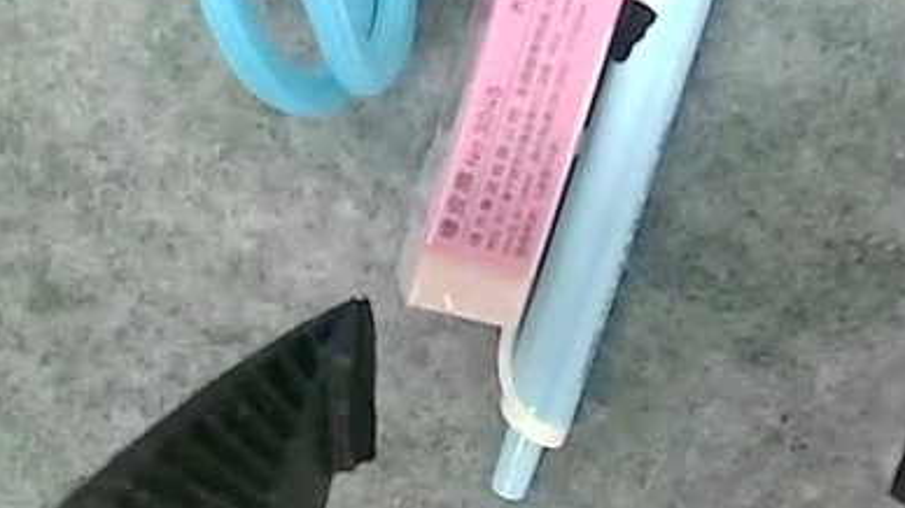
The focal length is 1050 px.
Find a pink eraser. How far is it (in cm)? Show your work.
Position in the image: (530, 92)
Edge pixels: (469, 77), (586, 119)
Span in the image = √((586 − 469)² + (119 − 77)²) = 124 px
Actual span ≈ 1.6 cm
Distance from the camera = focal length × actual span ÷ span in the image = 1050 × 1.6 ÷ 124 = 13.5 cm
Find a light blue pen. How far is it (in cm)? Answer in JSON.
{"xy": [665, 10], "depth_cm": 13.8}
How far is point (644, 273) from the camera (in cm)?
15.4
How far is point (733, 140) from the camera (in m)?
0.152
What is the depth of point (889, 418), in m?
0.162
